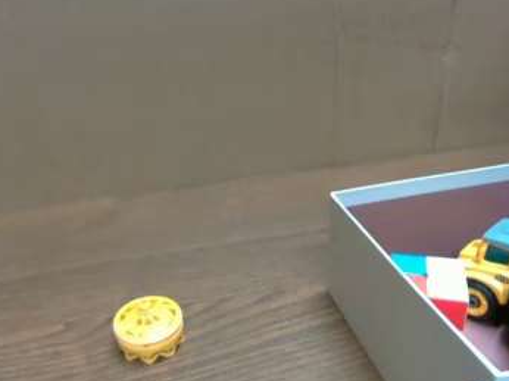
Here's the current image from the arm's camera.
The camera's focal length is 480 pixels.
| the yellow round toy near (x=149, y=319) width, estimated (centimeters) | 4.7 |
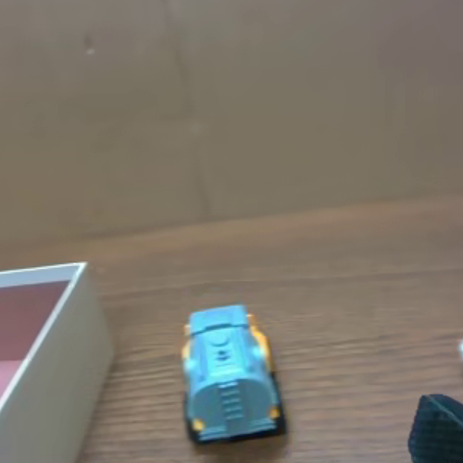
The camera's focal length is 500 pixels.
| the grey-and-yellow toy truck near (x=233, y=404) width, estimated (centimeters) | 5.2 |
